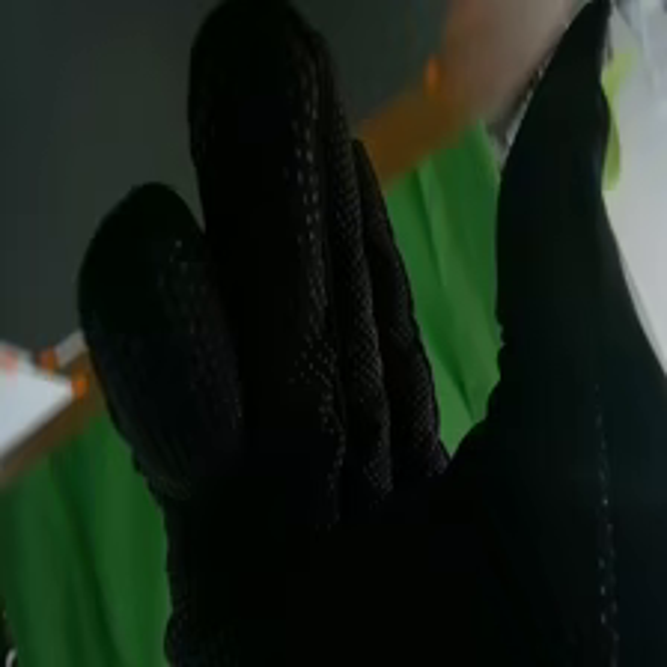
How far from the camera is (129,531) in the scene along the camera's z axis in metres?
1.243

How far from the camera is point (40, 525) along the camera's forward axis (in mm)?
1214

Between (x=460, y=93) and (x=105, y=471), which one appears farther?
(x=105, y=471)

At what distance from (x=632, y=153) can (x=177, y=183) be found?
3.166 metres

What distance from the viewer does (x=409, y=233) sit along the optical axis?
1237 mm

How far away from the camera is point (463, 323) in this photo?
3.927ft

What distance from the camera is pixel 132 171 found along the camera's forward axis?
236mm

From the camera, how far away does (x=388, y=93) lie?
345mm

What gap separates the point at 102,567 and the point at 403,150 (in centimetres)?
136.8

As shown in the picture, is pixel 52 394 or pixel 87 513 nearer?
pixel 52 394

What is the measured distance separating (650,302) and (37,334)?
3335mm

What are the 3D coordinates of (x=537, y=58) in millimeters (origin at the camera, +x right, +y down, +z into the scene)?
(299, -229, 497)

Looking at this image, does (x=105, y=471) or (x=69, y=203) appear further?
(x=105, y=471)

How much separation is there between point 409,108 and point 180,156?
0.824 ft

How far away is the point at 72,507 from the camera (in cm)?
123.5

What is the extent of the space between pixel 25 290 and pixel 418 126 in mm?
399

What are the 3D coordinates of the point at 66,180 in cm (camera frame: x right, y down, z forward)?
(-17.2, -5.4, 21.3)

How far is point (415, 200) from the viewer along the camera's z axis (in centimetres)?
125.6

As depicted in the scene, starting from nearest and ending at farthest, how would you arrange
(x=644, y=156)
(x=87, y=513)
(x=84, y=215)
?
(x=84, y=215)
(x=87, y=513)
(x=644, y=156)

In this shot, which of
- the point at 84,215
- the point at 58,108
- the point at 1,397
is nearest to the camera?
the point at 58,108

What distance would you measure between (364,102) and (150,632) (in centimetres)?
135.2

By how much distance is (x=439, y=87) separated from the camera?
15.43 inches

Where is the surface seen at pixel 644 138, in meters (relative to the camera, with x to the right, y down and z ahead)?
(2.150, -0.758, 2.333)
